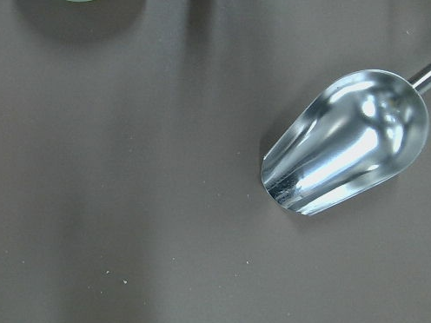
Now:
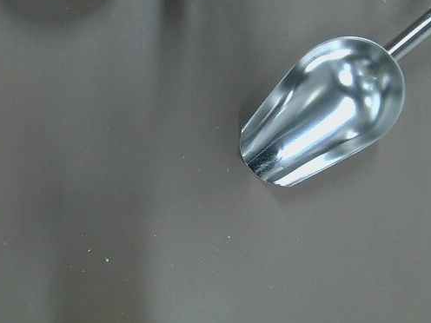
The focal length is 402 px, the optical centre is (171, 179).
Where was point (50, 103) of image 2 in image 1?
[73, 124]
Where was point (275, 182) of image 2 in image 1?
[296, 210]
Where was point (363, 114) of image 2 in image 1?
[385, 146]
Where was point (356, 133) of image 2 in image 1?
[378, 164]
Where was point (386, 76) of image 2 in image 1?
[409, 109]
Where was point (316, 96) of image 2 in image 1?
[339, 126]
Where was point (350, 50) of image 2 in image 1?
[374, 82]
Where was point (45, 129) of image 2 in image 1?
[67, 150]
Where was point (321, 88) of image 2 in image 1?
[343, 118]
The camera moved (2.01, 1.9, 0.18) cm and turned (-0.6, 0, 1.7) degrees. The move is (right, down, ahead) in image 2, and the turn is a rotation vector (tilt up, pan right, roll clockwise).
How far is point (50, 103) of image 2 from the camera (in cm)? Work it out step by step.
Same point in image 1: (73, 124)
Lens distortion: small
Corrected for the turn = (73, 124) rotated by (0.6, 0, -1.7) degrees = (71, 123)
Shift in x = 71 - 50 = 21 px
Pixels from centre = 71 - 171 = -100 px
Depth = (focal length × move right - pixels from centre × move ahead) / shift = (402 × 2.01 - (-100) × 0.18) / 21 = (808.02 - (-18)) / 21 = 826.02 / 21 = 39.3 cm
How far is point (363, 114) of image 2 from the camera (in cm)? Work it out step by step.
Same point in image 1: (385, 146)
Lens distortion: small
Corrected for the turn = (385, 146) rotated by (0.6, 0, -1.7) degrees = (384, 135)
Shift in x = 384 - 363 = 21 px
Pixels from centre = 384 - 171 = 213 px
Depth = (focal length × move right - pixels from centre × move ahead) / shift = (402 × 2.01 - 213 × 0.18) / 21 = (808.02 - 38.34) / 21 = 769.68 / 21 = 36.7 cm
